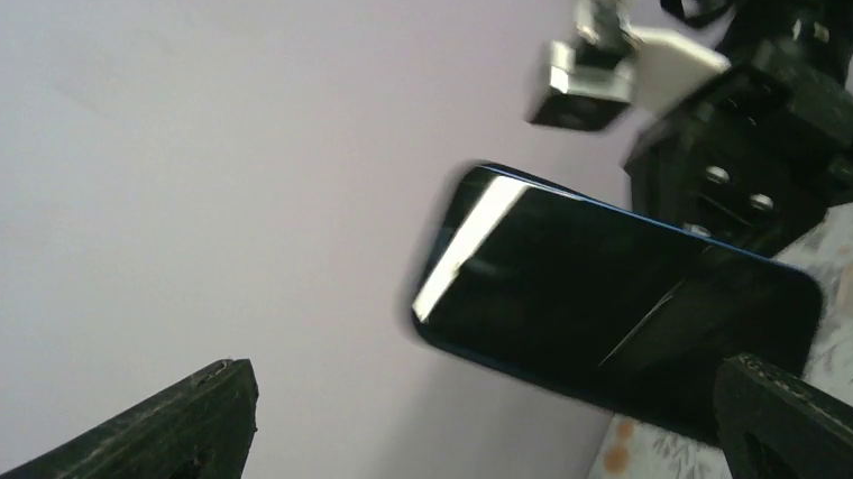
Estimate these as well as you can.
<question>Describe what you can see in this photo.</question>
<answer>A dark, glossy rectangular device that looks like a phone is seen at an angle in front of a plain, pale grey surface, with light reflecting off its face. Black and metallic mechanical parts are behind it at the upper right, and a patterned light surface shows at the lower right. Two dark gripper fingers reach in from the bottom corners.</answer>
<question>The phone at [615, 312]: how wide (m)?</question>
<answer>I'd estimate 0.074 metres.</answer>
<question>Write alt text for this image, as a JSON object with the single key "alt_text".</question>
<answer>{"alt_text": "A dark, shiny phone-like device in front of a pale grey surface, with black mechanical parts behind it and two dark gripper fingers in the lower corners."}</answer>
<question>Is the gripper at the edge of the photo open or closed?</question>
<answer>It's open.</answer>
